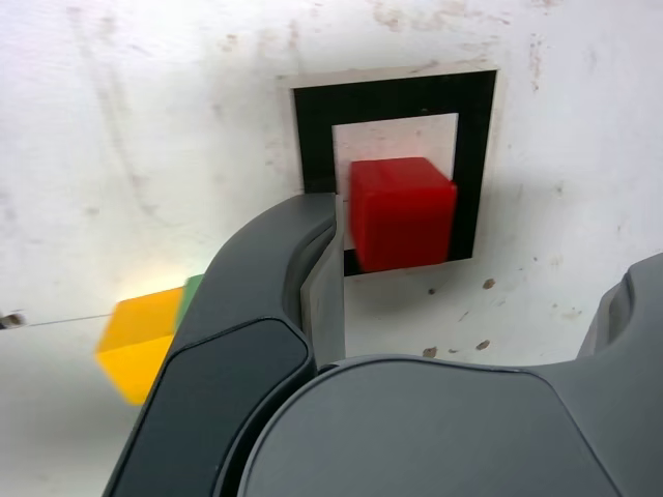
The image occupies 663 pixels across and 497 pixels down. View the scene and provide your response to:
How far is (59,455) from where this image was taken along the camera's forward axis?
0.922ft

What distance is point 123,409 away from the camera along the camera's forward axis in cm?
26.8

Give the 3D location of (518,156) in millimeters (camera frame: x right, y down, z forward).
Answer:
(101, -49, 213)

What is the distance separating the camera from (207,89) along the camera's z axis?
175 mm

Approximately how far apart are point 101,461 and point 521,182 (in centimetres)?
34.0

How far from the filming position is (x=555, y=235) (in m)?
0.243

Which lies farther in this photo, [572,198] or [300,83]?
[572,198]

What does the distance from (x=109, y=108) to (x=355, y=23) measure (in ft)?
0.367

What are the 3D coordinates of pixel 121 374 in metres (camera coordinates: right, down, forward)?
(-0.104, 0.063, 0.202)

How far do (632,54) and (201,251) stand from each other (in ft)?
0.774

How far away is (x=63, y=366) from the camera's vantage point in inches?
9.51

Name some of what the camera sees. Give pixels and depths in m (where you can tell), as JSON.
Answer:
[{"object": "yellow cube", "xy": [140, 337], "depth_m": 0.198}, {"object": "green cube", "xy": [191, 296]}, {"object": "red cube", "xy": [401, 212], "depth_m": 0.171}]

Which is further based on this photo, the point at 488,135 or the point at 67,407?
the point at 67,407

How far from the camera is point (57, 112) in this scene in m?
0.171

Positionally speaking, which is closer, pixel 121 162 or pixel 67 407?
pixel 121 162

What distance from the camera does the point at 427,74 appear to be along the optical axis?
7.29 inches

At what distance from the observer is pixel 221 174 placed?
0.641 ft
